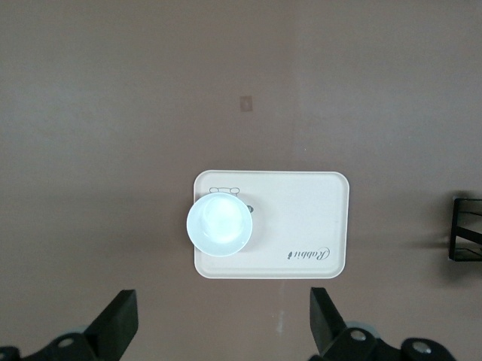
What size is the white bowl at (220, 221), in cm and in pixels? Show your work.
True size ≈ 11.8 cm
Edge pixels: (219, 192), (219, 256)
Apparent size = 256 - 192 = 64 px
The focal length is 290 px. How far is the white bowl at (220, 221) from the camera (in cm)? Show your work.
Distance from the camera = focal length × true size / apparent size = 290 × 11.8 / 64 = 53.5 cm
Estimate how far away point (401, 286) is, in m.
0.611
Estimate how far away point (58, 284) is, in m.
0.594
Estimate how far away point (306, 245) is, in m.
0.595
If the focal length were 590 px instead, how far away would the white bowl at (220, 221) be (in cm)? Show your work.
Distance from the camera = focal length × true size / apparent size = 590 × 11.8 / 64 = 108.8 cm
